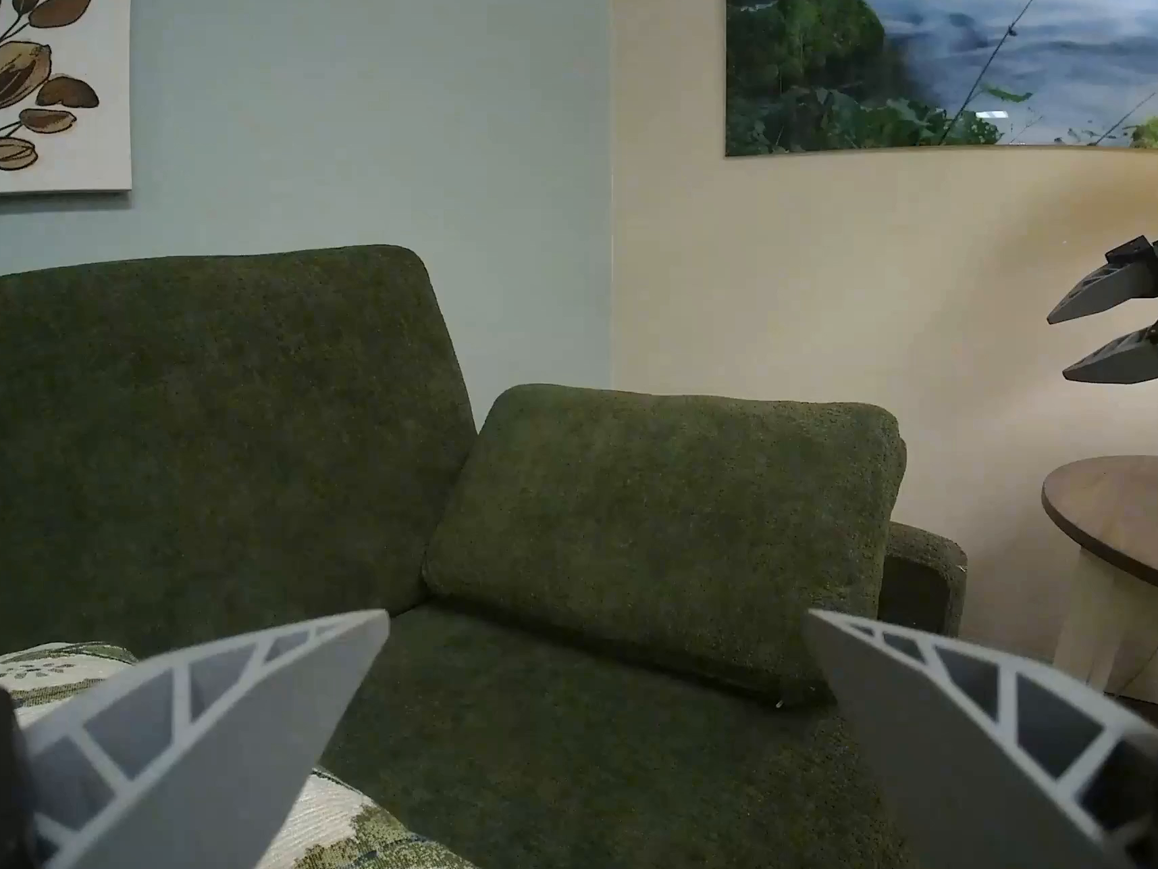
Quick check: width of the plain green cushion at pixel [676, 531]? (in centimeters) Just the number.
26.0
